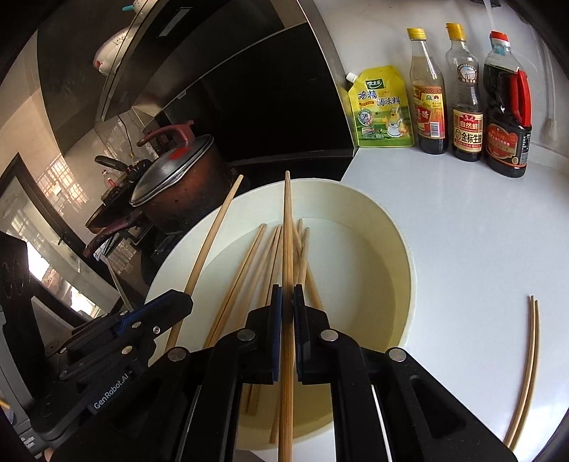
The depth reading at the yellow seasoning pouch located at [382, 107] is 13.8 inches.
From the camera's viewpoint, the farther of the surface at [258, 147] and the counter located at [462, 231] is the surface at [258, 147].
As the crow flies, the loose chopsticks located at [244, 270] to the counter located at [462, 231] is 11.3 inches.
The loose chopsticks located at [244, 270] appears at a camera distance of 10.6 inches.
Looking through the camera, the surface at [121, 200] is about 18.8 inches away.
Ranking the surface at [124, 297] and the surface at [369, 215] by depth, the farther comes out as the surface at [124, 297].
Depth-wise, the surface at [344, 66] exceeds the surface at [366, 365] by 10.6 inches.
